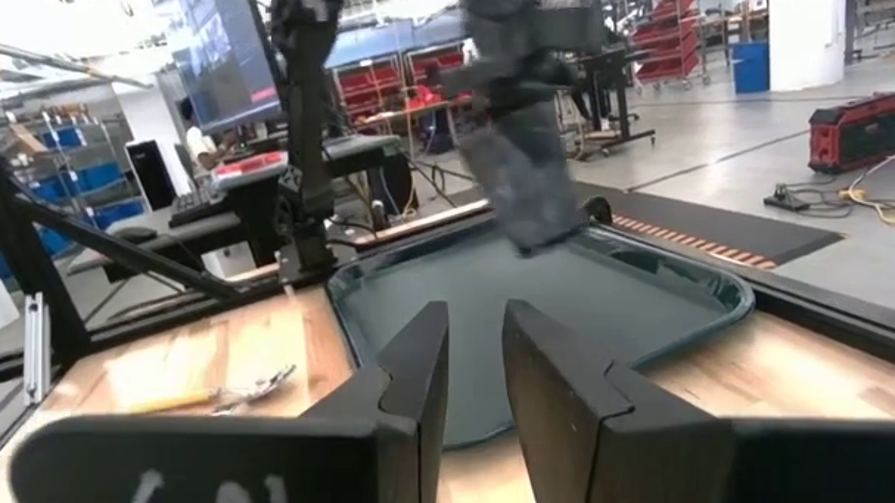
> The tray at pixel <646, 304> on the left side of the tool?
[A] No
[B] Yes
[A] No
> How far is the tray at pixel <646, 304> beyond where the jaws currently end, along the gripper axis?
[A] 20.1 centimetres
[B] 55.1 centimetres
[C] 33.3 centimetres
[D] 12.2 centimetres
[C] 33.3 centimetres
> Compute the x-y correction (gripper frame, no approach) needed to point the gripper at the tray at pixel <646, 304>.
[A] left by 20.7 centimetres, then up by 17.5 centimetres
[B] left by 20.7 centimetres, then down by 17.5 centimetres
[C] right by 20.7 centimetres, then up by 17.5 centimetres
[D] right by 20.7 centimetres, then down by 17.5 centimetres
[D] right by 20.7 centimetres, then down by 17.5 centimetres
